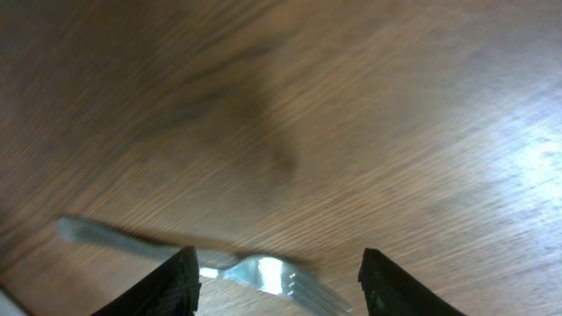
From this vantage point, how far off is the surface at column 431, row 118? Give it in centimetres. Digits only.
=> 11.9
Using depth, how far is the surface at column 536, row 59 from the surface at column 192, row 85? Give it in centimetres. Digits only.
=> 14.0
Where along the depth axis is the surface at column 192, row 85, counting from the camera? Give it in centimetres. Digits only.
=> 13.6
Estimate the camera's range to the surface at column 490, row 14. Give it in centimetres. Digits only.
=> 10.2
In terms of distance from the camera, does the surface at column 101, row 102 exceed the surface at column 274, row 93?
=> Yep
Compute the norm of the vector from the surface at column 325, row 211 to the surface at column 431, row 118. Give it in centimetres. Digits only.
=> 6.5
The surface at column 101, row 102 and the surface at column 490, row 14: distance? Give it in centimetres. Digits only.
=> 17.9
